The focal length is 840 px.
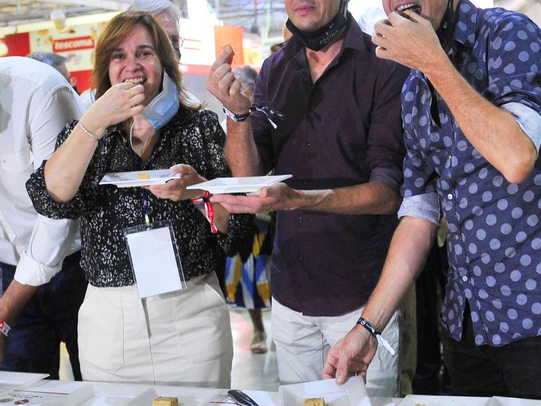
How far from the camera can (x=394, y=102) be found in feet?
7.04

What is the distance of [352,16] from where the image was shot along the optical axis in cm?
228

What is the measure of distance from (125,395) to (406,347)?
978 mm

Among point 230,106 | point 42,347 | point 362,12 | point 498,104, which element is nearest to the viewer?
point 498,104

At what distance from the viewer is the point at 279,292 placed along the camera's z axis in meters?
2.26

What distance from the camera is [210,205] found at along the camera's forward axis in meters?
2.10

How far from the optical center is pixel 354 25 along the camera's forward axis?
2.24 m

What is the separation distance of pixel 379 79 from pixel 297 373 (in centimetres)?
82

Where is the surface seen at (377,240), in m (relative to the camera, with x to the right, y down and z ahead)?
(0.28, 0.10, 2.18)

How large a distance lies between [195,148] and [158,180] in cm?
36

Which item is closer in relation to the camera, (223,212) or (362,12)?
(223,212)

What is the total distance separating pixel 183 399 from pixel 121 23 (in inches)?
40.1

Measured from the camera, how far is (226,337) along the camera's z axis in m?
2.24

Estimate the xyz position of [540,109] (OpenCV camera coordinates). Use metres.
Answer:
(0.52, -0.18, 1.56)

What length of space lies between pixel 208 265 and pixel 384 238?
465 mm

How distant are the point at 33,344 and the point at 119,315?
2.10 feet

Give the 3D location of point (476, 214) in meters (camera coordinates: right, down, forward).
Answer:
(0.43, 0.02, 1.70)

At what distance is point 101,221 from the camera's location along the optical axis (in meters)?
2.18

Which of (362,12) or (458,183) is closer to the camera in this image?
(458,183)

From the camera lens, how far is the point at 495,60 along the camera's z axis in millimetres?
1666

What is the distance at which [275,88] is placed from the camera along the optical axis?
236 cm

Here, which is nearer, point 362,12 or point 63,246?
point 63,246

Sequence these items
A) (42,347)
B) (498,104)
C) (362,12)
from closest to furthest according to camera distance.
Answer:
(498,104) < (42,347) < (362,12)
